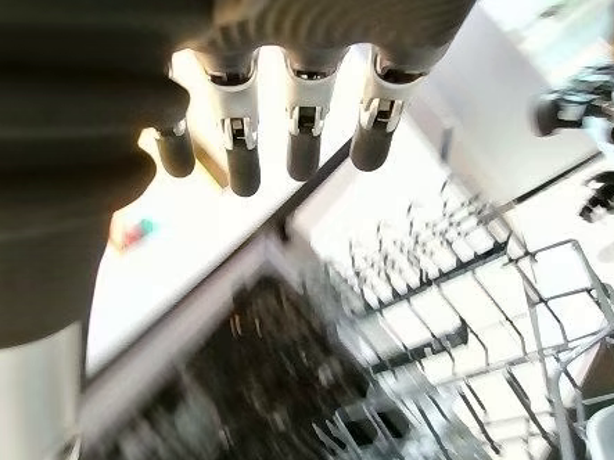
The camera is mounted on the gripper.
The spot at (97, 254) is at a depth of 0.060 meters.
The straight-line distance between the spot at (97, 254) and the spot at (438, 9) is 0.067 meters.
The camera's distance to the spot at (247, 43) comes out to 0.084 meters.
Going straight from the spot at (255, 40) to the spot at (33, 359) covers 0.064 meters.
